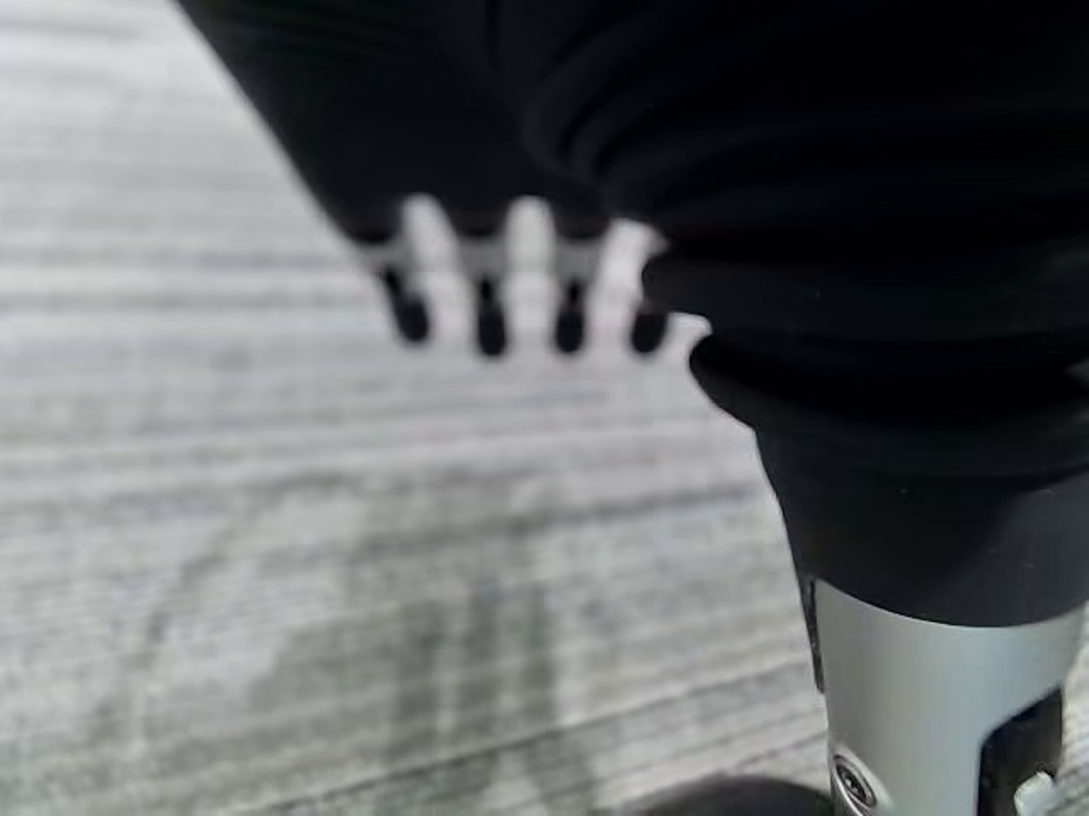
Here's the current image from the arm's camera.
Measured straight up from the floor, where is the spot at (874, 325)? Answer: 20.6 cm
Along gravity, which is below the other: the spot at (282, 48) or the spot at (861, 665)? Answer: the spot at (861, 665)
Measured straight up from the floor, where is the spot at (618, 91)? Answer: 21.2 cm
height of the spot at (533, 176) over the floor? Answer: 18.7 cm
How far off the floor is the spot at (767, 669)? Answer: 0.0 cm
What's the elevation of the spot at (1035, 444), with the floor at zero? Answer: 20.2 cm
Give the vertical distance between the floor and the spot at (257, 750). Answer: 0.0 cm
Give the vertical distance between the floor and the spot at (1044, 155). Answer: 22.3 cm
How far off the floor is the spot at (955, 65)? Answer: 22.6 cm
